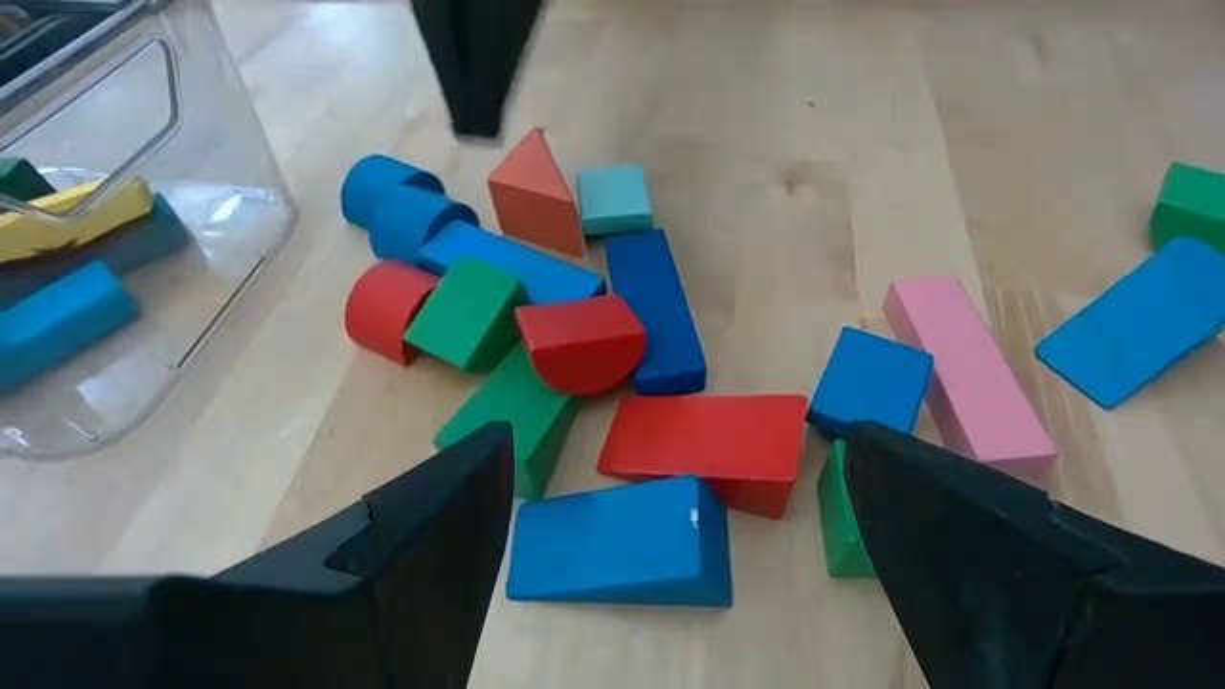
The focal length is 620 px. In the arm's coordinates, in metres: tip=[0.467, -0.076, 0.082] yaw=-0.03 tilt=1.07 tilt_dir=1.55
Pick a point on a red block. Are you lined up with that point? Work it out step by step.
Red block: pixel (724, 439)
Going straight down, the gripper lands at: (663, 593)
Offset right in the picture ≈ 0.021 m
Offset up in the picture ≈ 0.045 m
Picture right, in the arm's axes = (cos(yaw), sin(yaw)) = (cos(-0.03), sin(-0.03)) = (1.000, -0.030)
Picture up, in the arm's axes = (-sin(yaw), cos(yaw)) = (0.030, 1.000)
Move = offset right × picture right + offset up × picture up = 0.021 × (1.000, -0.030) + 0.045 × (0.030, 1.000) = (0.022, 0.044) m
Target = tip + move = (0.467, -0.076) + (0.022, 0.044) = (0.489, -0.032) m
Distance to move = √(0.022² + 0.044²) = 0.049 m
Lined up (within 0.02 m)? 0.049 ≥ 0.02, so no
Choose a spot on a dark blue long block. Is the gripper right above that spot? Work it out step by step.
Dark blue long block: pixel (623, 544)
Going straight down, the gripper lands at: (663, 593)
Offset right in the picture ≈ -0.009 m
Offset up in the picture ≈ 0.014 m
Picture right, in the arm's axes = (cos(yaw), sin(yaw)) = (cos(-0.03), sin(-0.03)) = (1.000, -0.030)
Picture up, in the arm's axes = (-sin(yaw), cos(yaw)) = (0.030, 1.000)
Move = offset right × picture right + offset up × picture up = -0.009 × (1.000, -0.030) + 0.014 × (0.030, 1.000) = (-0.009, 0.014) m
Target = tip + move = (0.467, -0.076) + (-0.009, 0.014) = (0.458, -0.062) m
Distance to move = √((-0.009)² + 0.014²) = 0.017 m
Lined up (within 0.02 m)? 0.017 < 0.02, so yes
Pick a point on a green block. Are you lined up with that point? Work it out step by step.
Green block: pixel (512, 399)
Going straight down, the gripper lands at: (663, 593)
Offset right in the picture ≈ -0.046 m
Offset up in the picture ≈ 0.064 m
Picture right, in the arm's axes = (cos(yaw), sin(yaw)) = (cos(-0.03), sin(-0.03)) = (1.000, -0.030)
Picture up, in the arm's axes = (-sin(yaw), cos(yaw)) = (0.030, 1.000)
Move = offset right × picture right + offset up × picture up = -0.046 × (1.000, -0.030) + 0.064 × (0.030, 1.000) = (-0.044, 0.065) m
Target = tip + move = (0.467, -0.076) + (-0.044, 0.065) = (0.423, -0.011) m
Distance to move = √((-0.044)² + 0.065²) = 0.078 m
Lined up (within 0.02 m)? 0.078 ≥ 0.02, so no
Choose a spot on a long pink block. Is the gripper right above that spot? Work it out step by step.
Long pink block: pixel (984, 414)
Going straight down, the gripper lands at: (663, 593)
Offset right in the picture ≈ 0.101 m
Offset up in the picture ≈ 0.053 m
Picture right, in the arm's axes = (cos(yaw), sin(yaw)) = (cos(-0.03), sin(-0.03)) = (1.000, -0.030)
Picture up, in the arm's axes = (-sin(yaw), cos(yaw)) = (0.030, 1.000)
Move = offset right × picture right + offset up × picture up = 0.101 × (1.000, -0.030) + 0.053 × (0.030, 1.000) = (0.103, 0.050) m
Target = tip + move = (0.467, -0.076) + (0.103, 0.050) = (0.570, -0.026) m
Distance to move = √(0.103² + 0.050²) = 0.114 m
Lined up (within 0.02 m)? 0.114 ≥ 0.02, so no
